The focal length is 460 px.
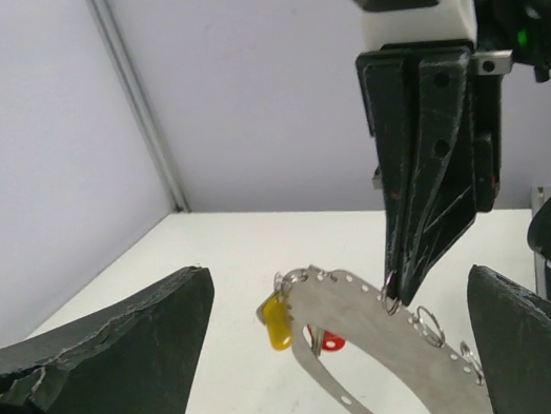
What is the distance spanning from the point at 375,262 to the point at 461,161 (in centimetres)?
40.9

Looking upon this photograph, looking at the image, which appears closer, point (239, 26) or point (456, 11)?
point (456, 11)

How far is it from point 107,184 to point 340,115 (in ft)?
1.406

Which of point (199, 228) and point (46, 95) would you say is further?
point (199, 228)

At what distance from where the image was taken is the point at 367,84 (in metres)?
0.231

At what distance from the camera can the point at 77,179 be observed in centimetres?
80.8

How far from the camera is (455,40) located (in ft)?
0.703

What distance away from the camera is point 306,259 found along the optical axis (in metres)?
0.684

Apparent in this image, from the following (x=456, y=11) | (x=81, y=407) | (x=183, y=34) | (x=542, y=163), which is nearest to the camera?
(x=81, y=407)

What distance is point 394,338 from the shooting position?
24.3 cm

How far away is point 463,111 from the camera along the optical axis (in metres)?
0.220

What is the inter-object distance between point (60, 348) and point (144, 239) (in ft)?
2.670

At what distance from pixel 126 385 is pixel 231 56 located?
30.42 inches

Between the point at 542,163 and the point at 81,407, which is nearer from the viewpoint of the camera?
the point at 81,407

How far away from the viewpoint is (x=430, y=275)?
1.889 ft

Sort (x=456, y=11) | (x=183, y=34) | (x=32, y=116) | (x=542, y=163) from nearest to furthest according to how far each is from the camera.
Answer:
(x=456, y=11) → (x=542, y=163) → (x=32, y=116) → (x=183, y=34)

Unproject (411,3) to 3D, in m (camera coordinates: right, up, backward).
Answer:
(0.065, 0.097, -0.212)

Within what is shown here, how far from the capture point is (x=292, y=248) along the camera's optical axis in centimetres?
72.0

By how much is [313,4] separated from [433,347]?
61.5 cm

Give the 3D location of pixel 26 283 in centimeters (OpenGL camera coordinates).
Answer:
(-36.4, -11.4, -72.6)

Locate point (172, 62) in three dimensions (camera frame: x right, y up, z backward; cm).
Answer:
(-18.1, 26.0, -86.6)

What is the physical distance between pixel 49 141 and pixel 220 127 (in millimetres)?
279

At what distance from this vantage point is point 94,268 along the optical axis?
0.822 meters
